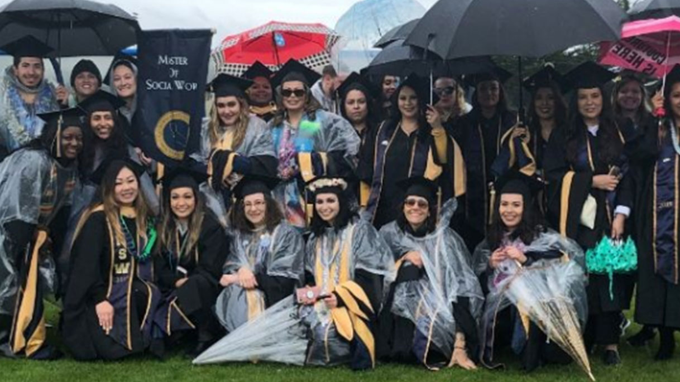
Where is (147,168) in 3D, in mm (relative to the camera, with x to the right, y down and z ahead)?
(-1330, -156, 6565)

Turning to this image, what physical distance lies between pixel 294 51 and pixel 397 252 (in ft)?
8.63

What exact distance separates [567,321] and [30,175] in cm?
344

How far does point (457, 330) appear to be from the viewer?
5769 millimetres

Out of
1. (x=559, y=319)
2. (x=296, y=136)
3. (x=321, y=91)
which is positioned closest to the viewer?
(x=559, y=319)

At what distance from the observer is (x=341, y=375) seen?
5568mm

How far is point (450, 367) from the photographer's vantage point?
569cm

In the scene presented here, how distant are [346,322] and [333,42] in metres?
3.00

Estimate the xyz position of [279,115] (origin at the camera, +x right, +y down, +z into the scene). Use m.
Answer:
(-0.42, -0.53, 6.62)

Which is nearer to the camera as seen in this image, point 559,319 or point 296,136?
point 559,319

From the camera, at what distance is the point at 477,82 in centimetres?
688

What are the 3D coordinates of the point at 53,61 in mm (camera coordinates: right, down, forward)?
(-2222, -1006, 7358)

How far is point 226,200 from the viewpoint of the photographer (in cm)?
646

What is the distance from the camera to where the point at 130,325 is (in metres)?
5.96

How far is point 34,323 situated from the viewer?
6075 millimetres

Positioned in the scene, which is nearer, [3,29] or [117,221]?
[117,221]

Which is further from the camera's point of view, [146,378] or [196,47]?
[196,47]

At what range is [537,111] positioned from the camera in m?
6.15

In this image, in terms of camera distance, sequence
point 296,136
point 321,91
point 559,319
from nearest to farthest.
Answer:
point 559,319 → point 296,136 → point 321,91

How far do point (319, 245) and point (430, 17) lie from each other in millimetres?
1607

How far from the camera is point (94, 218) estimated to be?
6.01 m

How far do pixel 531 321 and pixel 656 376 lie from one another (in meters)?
0.80

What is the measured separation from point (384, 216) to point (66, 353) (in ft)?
7.47
